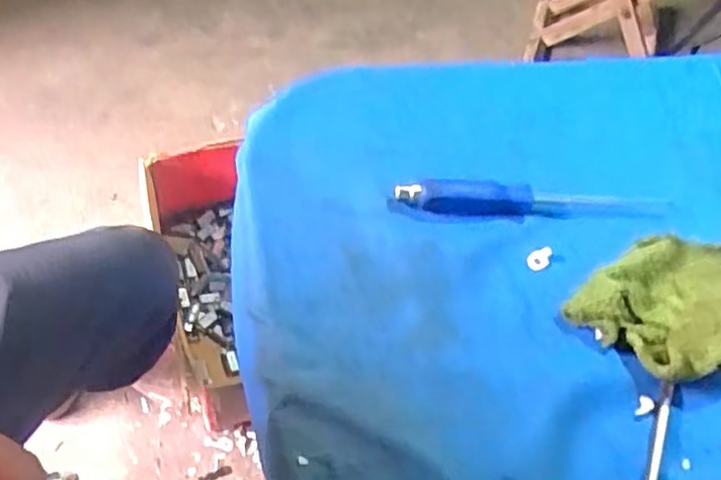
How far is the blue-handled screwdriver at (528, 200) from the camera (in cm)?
47.3
